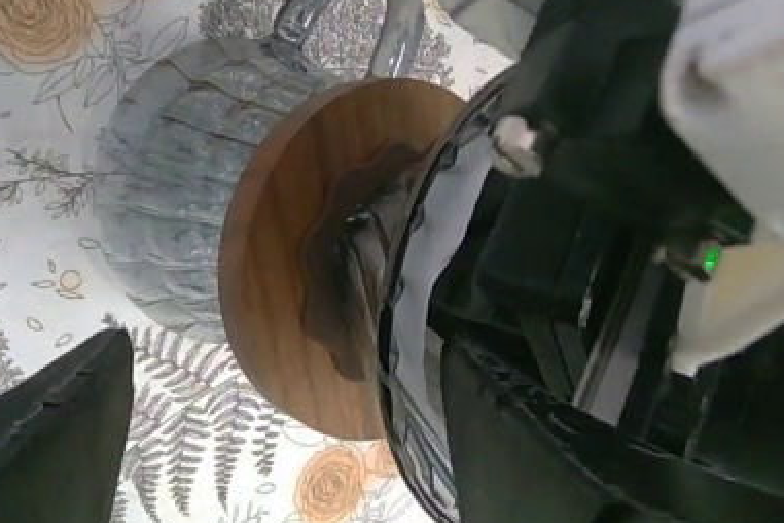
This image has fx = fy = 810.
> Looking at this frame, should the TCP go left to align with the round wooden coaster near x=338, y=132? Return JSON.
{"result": false}
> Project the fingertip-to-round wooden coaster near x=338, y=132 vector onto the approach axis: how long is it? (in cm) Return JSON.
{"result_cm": 6.9}
